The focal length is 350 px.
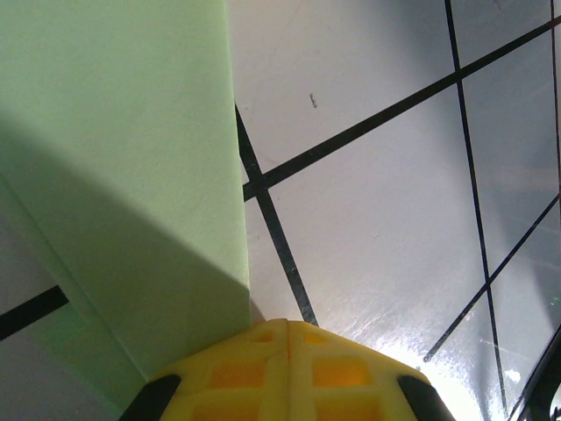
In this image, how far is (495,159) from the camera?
6.30 inches

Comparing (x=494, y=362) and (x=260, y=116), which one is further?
(x=494, y=362)

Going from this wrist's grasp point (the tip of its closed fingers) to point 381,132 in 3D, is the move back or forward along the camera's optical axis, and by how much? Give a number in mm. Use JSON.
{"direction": "forward", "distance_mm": 17}

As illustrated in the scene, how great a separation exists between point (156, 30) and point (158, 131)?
0.061ft

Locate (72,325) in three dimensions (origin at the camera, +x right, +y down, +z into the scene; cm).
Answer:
(-3.9, 2.1, 6.5)

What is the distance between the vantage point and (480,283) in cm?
16.5

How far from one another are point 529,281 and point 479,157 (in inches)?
3.95

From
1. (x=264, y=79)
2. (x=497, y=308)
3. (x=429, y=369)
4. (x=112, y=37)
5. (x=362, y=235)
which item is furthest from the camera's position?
(x=497, y=308)

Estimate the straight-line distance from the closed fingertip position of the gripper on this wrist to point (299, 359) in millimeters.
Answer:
24

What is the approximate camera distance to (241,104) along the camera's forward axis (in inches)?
3.20

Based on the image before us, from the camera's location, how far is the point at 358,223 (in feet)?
0.359

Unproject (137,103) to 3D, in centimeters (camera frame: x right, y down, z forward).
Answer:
(-2.6, -2.0, 6.4)

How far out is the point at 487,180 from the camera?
0.517ft

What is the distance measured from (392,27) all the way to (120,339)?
0.376ft

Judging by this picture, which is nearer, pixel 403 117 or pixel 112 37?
pixel 112 37

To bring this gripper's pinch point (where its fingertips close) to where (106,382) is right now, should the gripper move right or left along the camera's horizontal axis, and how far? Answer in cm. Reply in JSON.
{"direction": "left", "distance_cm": 3.6}

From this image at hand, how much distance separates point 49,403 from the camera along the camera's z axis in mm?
65

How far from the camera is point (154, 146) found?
67mm

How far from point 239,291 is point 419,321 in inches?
3.45

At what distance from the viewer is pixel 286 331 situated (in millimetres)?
83

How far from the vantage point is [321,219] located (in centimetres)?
10.0

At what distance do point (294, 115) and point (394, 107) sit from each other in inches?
1.65

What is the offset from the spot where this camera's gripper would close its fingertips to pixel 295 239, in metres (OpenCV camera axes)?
(0.003, -0.027, 0.001)

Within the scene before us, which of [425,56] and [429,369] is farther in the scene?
[429,369]

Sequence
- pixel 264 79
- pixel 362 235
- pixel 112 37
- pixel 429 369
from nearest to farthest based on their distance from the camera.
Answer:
pixel 112 37 → pixel 264 79 → pixel 362 235 → pixel 429 369

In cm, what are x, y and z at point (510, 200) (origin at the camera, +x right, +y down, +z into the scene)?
(11.8, -0.6, 17.5)

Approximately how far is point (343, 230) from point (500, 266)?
118 millimetres
